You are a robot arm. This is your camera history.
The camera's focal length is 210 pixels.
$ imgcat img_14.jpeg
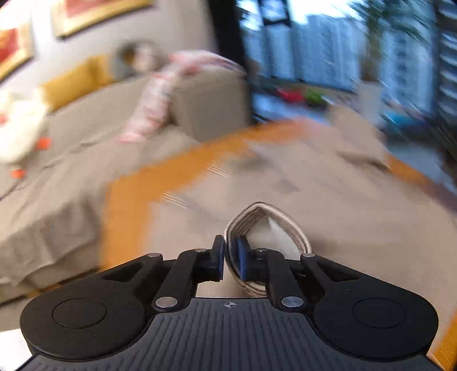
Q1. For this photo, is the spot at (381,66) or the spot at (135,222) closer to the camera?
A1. The spot at (135,222).

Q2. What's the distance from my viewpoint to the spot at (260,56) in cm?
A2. 301.3 cm.

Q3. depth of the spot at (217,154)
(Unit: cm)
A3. 43.3 cm.

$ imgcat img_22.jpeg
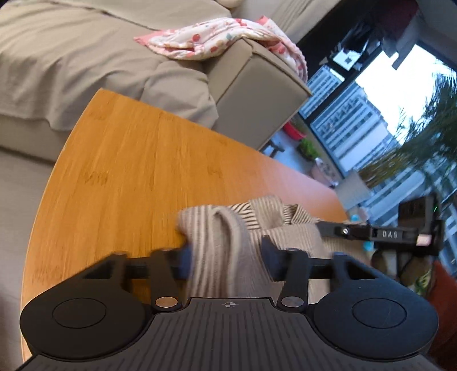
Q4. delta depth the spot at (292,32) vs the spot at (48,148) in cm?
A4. 27.7 cm.

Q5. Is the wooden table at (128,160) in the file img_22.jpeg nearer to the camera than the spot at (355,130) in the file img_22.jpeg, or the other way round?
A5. The wooden table at (128,160) in the file img_22.jpeg.

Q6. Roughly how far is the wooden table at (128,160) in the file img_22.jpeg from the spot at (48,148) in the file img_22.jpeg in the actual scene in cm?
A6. 55.6 cm.

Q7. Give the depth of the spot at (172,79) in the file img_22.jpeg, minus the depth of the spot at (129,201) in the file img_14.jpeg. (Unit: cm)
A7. 13.8 cm.

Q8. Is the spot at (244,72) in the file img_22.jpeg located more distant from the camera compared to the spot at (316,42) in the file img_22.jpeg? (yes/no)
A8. No.

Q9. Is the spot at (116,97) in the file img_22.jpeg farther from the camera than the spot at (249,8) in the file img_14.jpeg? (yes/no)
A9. No.

